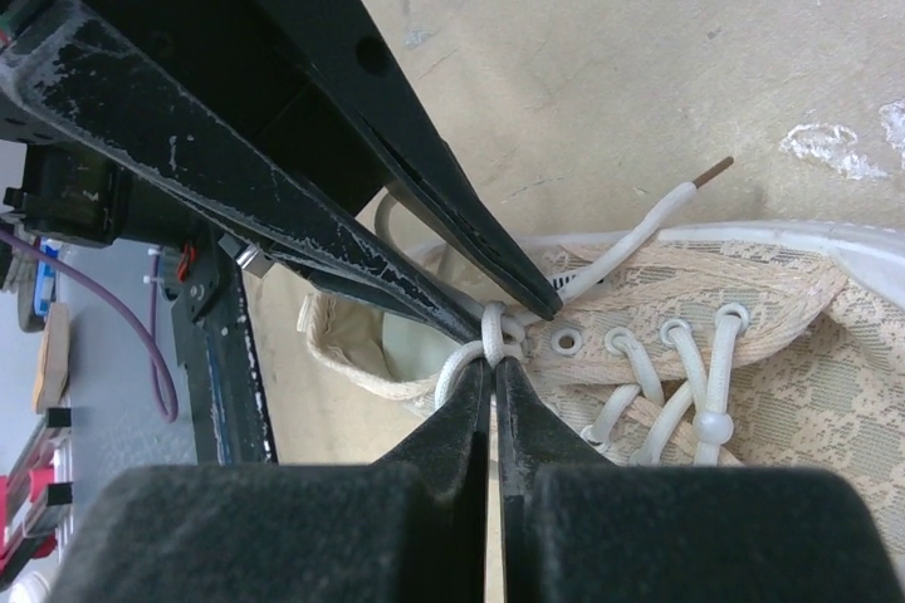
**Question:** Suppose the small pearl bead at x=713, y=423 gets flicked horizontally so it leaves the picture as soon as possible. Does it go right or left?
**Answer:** Right

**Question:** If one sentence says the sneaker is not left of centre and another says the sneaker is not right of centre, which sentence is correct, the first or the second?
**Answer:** The first

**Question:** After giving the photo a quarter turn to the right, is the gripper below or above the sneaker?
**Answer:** Above

